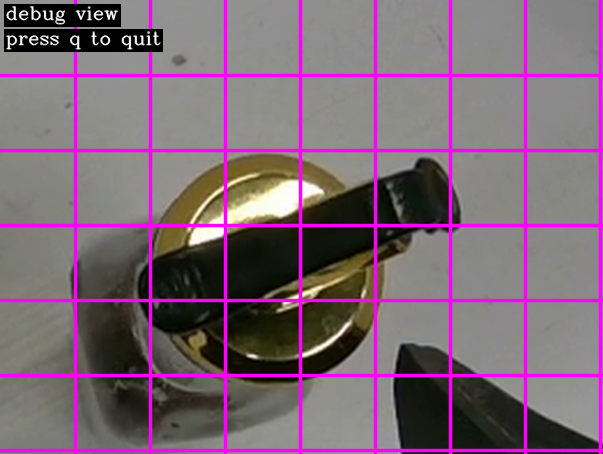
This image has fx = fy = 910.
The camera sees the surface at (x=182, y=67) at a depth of 16.5 inches.
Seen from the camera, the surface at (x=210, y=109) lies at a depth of 16.4 inches.
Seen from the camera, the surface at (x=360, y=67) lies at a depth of 17.3 inches.
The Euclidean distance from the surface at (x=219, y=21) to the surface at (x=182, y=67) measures 1.2 inches.
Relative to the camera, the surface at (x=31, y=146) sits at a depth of 15.5 inches.
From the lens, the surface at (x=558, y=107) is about 18.1 inches away.
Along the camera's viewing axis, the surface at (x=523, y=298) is 17.1 inches out.
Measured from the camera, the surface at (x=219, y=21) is 16.8 inches away.
